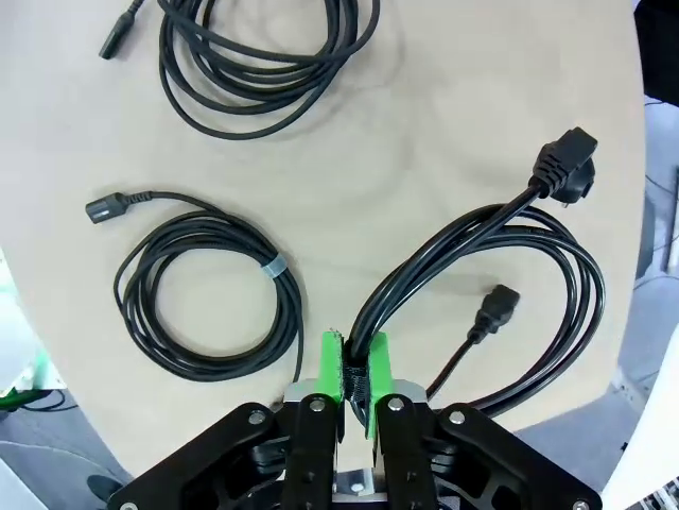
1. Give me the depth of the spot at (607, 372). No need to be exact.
36 centimeters.
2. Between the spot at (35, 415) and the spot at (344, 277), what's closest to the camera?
The spot at (344, 277).
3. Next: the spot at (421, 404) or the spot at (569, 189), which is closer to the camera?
The spot at (421, 404).
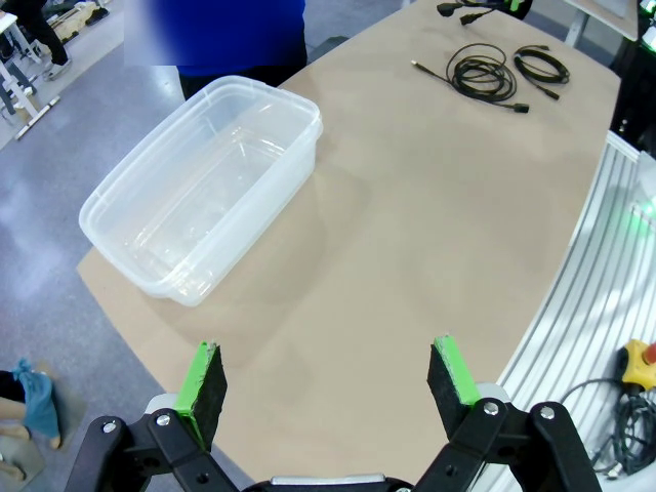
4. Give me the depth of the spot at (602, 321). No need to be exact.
57 centimeters.
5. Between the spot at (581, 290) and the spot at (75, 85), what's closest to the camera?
The spot at (581, 290).
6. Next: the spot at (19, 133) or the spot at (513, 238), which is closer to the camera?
The spot at (513, 238).
